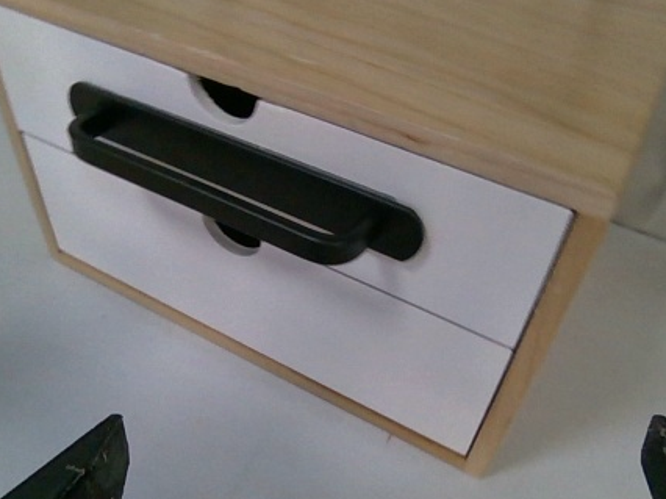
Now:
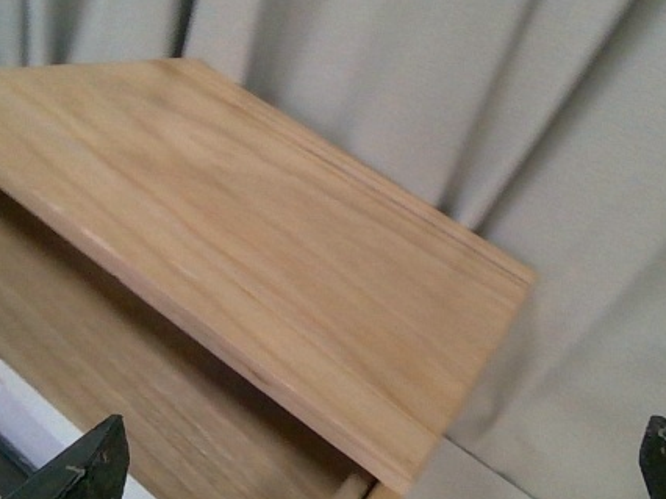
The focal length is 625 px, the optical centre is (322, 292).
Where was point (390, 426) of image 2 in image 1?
[574, 152]
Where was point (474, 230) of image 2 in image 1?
out of view
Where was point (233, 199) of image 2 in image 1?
out of view
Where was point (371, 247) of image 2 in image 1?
[494, 1]
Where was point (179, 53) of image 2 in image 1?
out of view
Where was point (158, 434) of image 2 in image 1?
hidden
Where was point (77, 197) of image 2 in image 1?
[172, 22]
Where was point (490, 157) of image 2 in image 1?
out of view
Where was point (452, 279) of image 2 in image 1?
[597, 11]
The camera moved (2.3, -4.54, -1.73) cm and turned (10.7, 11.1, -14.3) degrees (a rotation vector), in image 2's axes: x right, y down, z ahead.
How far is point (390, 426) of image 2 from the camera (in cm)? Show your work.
Match in image 1: (574, 152)
Lens distortion: small
Corrected for the turn = (574, 152) rotated by (-10.7, -11.1, 14.3) degrees = (450, 322)
Disparity in y = 322 - 426 = -104 px
Pixels from centre = 322 - 292 = 30 px
Depth = (focal length * move down - pixels from centre * move ahead) / disparity = (625 * (-4.54) - 30 * (-1.73)) / (-104) = (-2837.5 - (-51.9)) / (-104) = -2785.6 / (-104) = 26.8 cm
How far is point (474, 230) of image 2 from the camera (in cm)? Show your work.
Match in image 1: out of view, so can't triangulate
Depth by eye ~ 48.6 cm
